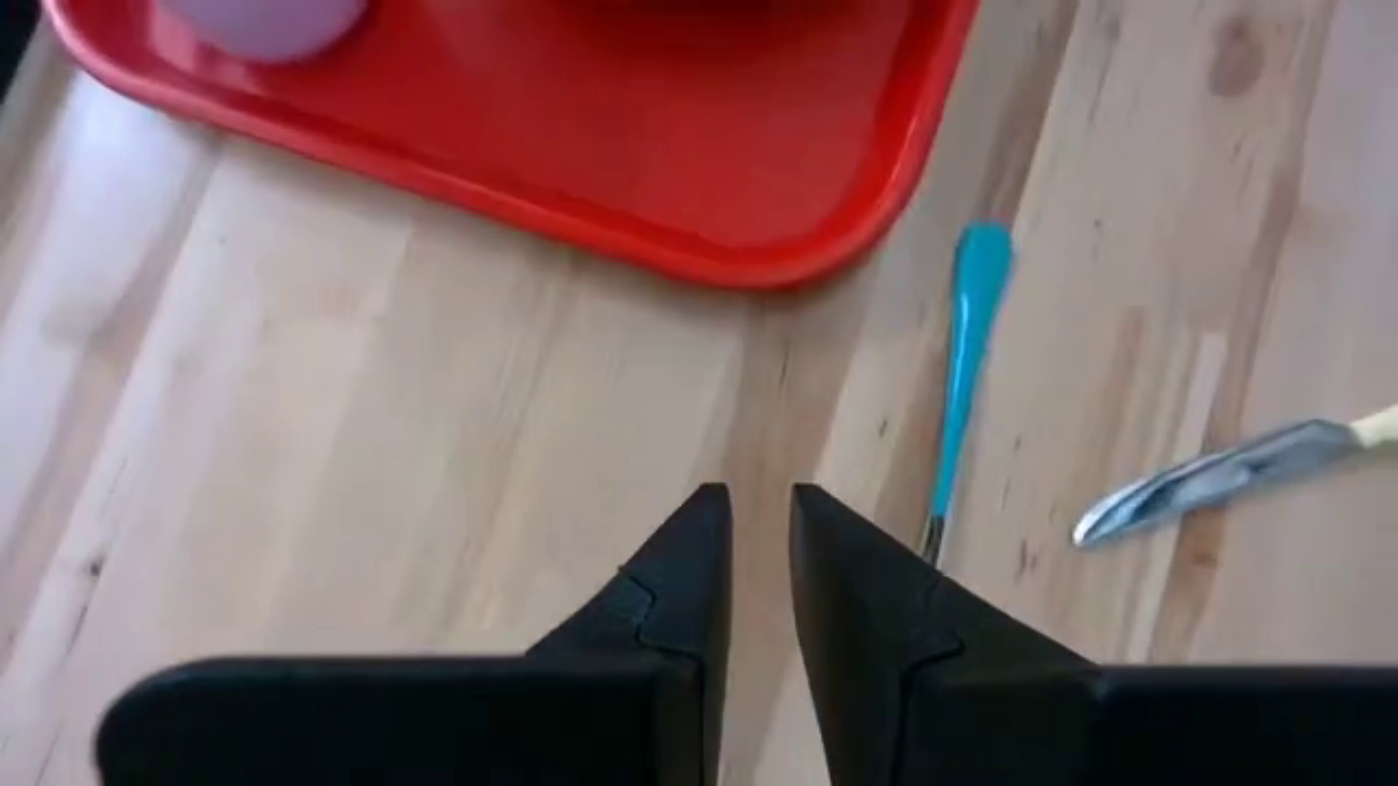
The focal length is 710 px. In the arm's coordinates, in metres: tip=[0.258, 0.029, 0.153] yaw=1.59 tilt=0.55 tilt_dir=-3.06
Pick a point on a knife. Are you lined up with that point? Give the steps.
Knife: at (1289, 455)
Spot straight below the gripper: (750, 533)
Gap right in the image ≈ 0.195 m
Gap up in the image ≈ 0.026 m
Image right, in the arm's axes = (cos(yaw), sin(yaw)) = (cos(1.59), sin(1.59)) = (-0.019, 1.000)
Image up, in the arm's axes = (-sin(yaw), cos(yaw)) = (-1.000, -0.019)
Move = gap right × image right + gap up × image up = 0.195 × (-0.019, 1.000) + 0.026 × (-1.000, -0.019) = (-0.030, 0.195) m
New position = tip + move = (0.258, 0.029) + (-0.030, 0.195) = (0.228, 0.224) m
Distance to move = √((-0.030)² + 0.195²) = 0.197 m
Lined up (within 0.02 m)? 0.197 ≥ 0.02, so no
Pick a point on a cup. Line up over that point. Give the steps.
Cup: at (269, 31)
Spot straight below the gripper: (750, 533)
Gap right in the image ≈ -0.174 m
Gap up in the image ≈ 0.180 m
Image right, in the arm's axes = (cos(yaw), sin(yaw)) = (cos(1.59), sin(1.59)) = (-0.019, 1.000)
Image up, in the arm's axes = (-sin(yaw), cos(yaw)) = (-1.000, -0.019)
Move = gap right × image right + gap up × image up = -0.174 × (-0.019, 1.000) + 0.180 × (-1.000, -0.019) = (-0.177, -0.177) m
New position = tip + move = (0.258, 0.029) + (-0.177, -0.177) = (0.081, -0.148) m
Distance to move = √((-0.177)² + (-0.177)²) = 0.250 m
Already lined up (within 0.02 m)? 0.250 ≥ 0.02, so no
